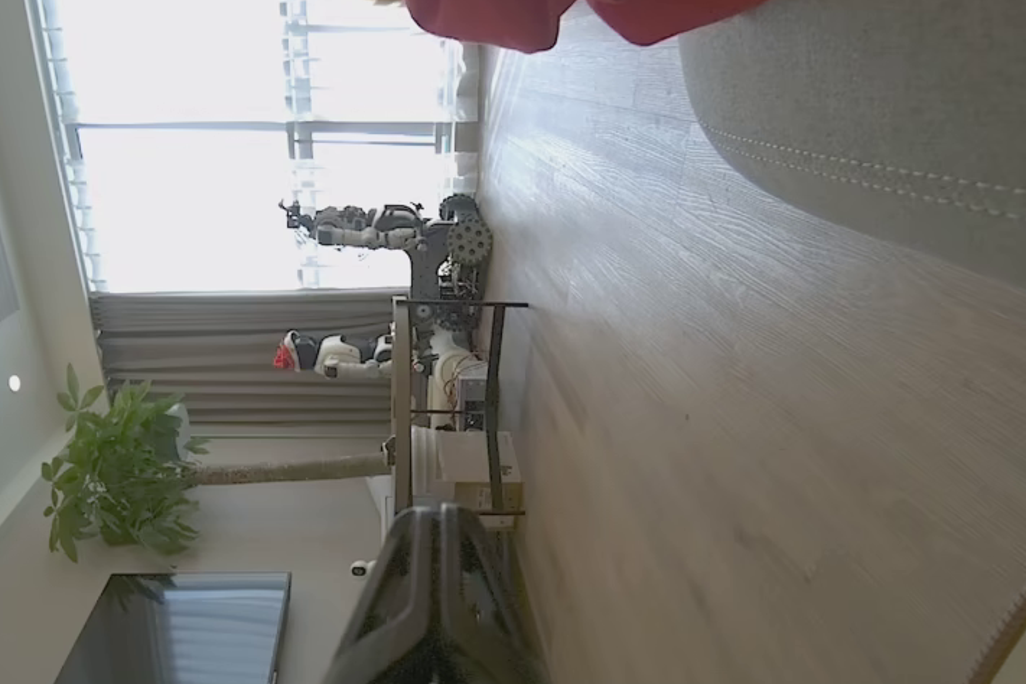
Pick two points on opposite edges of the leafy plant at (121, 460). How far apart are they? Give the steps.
Physical span ≈ 74.6 cm
Endpoints: (42, 465), (186, 456)
Span in the image = √((186 - 42)² + (465 - 456)²) = 144 px
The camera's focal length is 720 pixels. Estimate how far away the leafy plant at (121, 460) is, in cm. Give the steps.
Distance from the camera = focal length · physical span / span in the image = 720 · 74.6 / 144 = 373.0 cm
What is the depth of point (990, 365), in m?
0.590
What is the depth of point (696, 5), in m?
0.301
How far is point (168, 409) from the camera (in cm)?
383.5
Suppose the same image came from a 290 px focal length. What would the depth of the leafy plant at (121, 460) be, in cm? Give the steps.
Distance from the camera = focal length · physical span / span in the image = 290 · 74.6 / 144 = 150.2 cm
